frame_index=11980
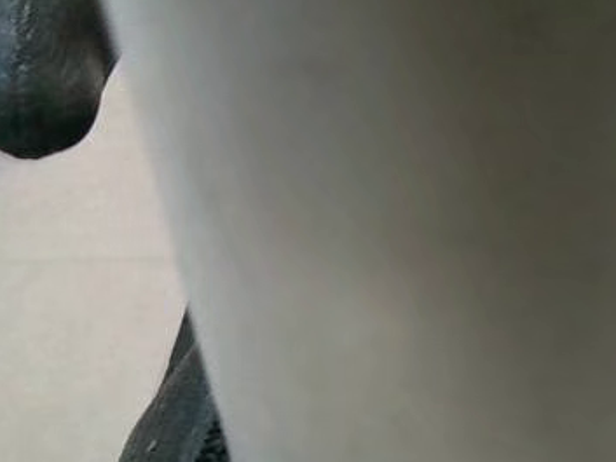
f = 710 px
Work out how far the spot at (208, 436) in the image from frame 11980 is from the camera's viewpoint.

about 0.070 m

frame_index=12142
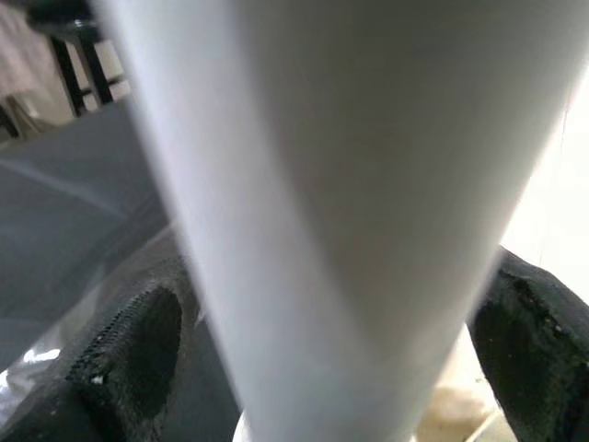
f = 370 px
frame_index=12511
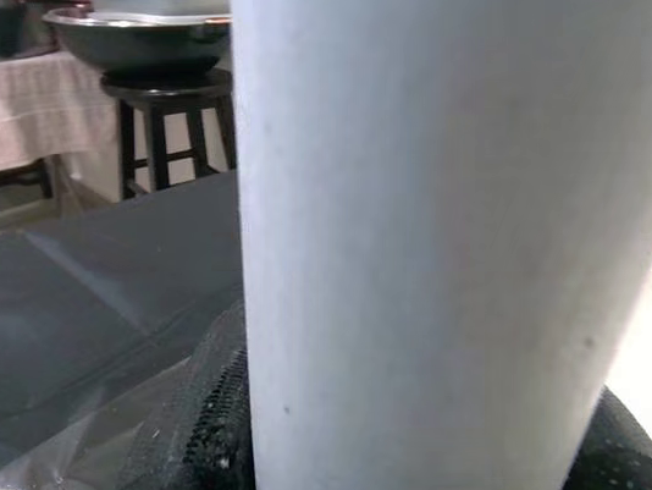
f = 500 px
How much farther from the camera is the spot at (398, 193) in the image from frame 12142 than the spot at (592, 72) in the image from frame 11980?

0.022 m

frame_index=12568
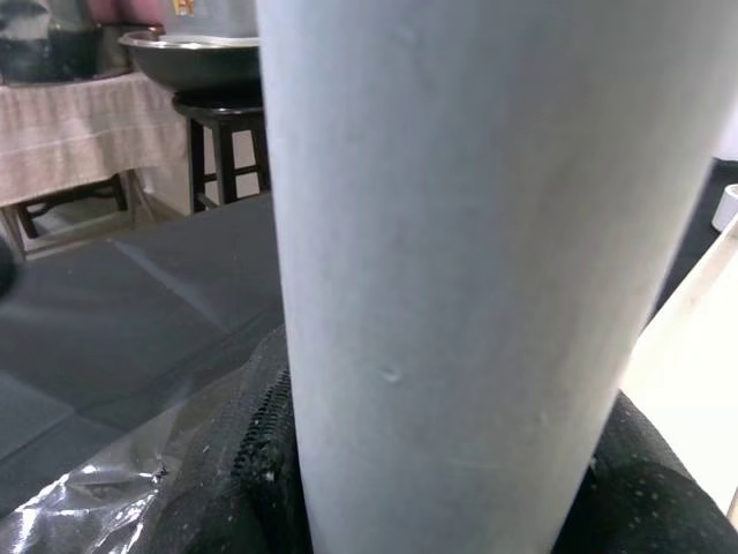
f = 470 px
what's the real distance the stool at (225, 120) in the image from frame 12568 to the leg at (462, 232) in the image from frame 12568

about 0.862 m

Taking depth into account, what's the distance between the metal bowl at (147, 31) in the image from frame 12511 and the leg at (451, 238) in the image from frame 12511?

about 0.829 m

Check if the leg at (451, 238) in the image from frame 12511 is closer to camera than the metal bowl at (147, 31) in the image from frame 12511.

yes

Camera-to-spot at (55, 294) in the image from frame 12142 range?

about 0.193 m

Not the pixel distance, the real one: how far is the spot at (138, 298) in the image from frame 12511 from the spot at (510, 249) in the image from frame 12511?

about 0.246 m

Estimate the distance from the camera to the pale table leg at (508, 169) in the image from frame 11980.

about 0.045 m

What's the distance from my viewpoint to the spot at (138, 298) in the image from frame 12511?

about 0.260 m

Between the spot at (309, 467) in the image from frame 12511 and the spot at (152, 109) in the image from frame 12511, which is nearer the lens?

the spot at (309, 467) in the image from frame 12511

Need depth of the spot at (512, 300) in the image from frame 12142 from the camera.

about 0.069 m

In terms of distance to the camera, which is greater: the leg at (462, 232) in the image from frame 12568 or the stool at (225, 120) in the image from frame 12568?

the stool

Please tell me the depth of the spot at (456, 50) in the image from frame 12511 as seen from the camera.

about 0.038 m

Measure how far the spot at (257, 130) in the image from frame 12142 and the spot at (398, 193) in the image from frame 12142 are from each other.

about 0.026 m

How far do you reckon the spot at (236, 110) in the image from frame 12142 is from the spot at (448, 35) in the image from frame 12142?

about 0.037 m

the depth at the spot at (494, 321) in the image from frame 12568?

about 0.047 m

